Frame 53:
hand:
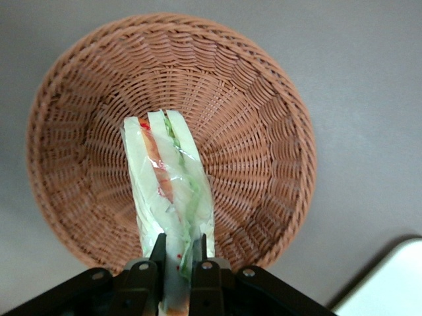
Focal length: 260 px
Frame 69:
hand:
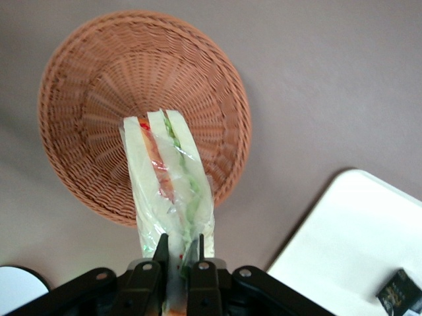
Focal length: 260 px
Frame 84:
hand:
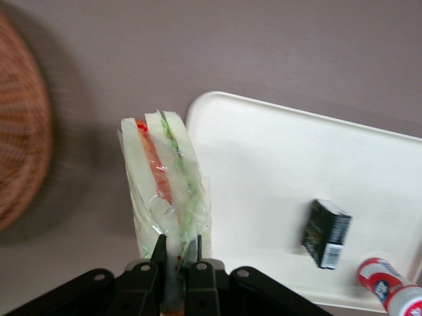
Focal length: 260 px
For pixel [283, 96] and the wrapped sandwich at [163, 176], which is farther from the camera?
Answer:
pixel [283, 96]
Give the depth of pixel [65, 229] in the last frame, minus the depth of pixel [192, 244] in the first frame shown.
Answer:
18 cm
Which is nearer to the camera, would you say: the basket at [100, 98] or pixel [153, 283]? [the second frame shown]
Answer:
pixel [153, 283]
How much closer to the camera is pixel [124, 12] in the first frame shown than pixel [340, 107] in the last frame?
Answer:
6 cm
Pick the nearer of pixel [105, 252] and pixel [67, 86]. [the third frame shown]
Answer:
pixel [67, 86]
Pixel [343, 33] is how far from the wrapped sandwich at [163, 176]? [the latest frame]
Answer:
29 cm
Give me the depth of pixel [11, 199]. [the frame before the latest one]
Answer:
45 cm
